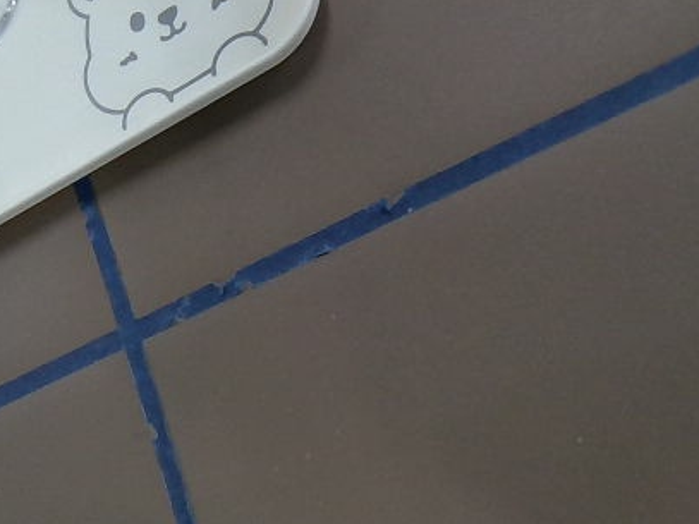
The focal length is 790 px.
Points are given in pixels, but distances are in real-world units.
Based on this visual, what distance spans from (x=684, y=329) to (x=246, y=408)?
16.9 centimetres

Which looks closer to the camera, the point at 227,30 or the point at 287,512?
the point at 287,512

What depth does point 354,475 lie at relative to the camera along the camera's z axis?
0.999 ft

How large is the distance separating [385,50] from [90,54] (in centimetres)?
14.6

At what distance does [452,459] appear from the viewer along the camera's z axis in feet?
0.958

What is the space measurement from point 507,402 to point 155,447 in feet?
0.501

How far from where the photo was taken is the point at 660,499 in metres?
0.266

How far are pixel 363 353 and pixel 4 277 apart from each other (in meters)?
0.188

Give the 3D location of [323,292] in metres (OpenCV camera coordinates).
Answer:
(-0.010, 0.012, 0.318)

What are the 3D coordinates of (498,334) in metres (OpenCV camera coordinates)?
(0.055, 0.027, 0.292)

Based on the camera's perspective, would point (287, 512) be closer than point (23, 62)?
Yes

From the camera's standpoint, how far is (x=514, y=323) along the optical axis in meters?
0.290

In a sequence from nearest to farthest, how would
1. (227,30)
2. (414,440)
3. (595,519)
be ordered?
(595,519), (414,440), (227,30)

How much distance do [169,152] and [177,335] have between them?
82 millimetres

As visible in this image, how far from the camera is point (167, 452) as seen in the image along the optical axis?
0.335m

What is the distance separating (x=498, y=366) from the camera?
29.0 centimetres

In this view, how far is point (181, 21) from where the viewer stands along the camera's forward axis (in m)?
0.357

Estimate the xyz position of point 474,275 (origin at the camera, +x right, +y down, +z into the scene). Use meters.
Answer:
(0.047, 0.005, 0.298)

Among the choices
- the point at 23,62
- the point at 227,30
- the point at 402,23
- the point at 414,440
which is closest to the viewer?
the point at 414,440

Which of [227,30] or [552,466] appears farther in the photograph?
[227,30]

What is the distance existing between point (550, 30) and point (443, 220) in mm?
79

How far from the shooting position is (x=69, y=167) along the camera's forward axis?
1.205 ft

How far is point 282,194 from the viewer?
1.083 ft
